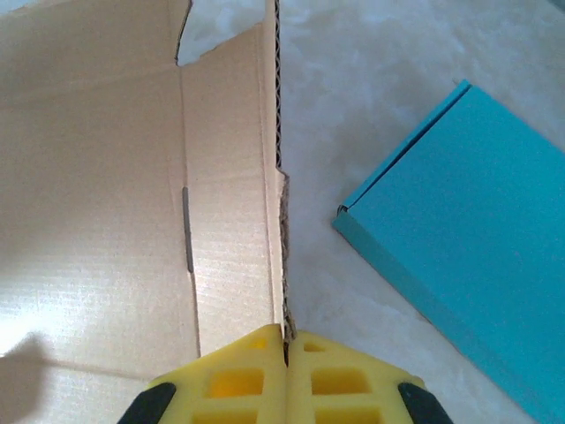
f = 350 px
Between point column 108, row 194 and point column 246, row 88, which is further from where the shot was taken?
point column 108, row 194

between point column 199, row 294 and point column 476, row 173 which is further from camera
point column 476, row 173

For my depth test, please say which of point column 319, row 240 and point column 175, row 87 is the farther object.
point column 319, row 240

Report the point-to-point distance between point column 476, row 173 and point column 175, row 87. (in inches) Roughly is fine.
7 inches

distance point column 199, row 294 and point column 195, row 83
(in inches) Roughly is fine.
4 inches

